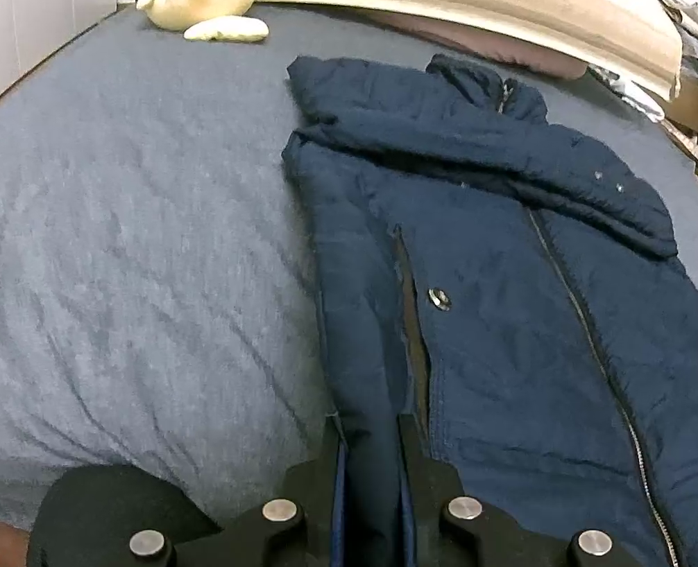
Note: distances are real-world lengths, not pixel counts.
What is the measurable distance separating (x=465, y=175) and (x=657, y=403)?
0.781 feet

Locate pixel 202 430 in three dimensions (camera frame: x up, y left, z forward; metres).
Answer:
(-0.075, 0.076, 0.201)

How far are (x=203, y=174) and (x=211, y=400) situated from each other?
0.19 meters

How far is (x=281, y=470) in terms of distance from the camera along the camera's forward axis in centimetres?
19.9

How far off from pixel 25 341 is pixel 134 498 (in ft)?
0.41

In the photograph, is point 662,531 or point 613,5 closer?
point 662,531

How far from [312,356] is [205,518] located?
0.363 ft

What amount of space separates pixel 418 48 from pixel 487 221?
52.3 centimetres

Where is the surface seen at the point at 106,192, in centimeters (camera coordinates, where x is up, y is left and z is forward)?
(7.4, 18.7, 28.7)

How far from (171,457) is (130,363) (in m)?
0.06

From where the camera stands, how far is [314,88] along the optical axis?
0.38 m

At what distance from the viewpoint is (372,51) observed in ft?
1.99

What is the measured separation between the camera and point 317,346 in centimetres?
25.0

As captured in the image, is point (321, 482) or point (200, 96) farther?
point (200, 96)

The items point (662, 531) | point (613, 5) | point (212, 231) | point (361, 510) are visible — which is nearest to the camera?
point (361, 510)

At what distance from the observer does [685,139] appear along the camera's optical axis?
109.3 cm

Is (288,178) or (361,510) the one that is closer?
(361,510)

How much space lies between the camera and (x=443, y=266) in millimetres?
272

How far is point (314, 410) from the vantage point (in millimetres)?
224

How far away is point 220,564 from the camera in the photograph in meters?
0.06

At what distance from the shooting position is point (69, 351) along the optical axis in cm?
20.4

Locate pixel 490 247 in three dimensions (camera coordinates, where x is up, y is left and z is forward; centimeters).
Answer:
(2.8, -10.4, 30.3)

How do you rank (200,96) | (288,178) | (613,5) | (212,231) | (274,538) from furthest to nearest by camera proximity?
(613,5)
(200,96)
(288,178)
(212,231)
(274,538)
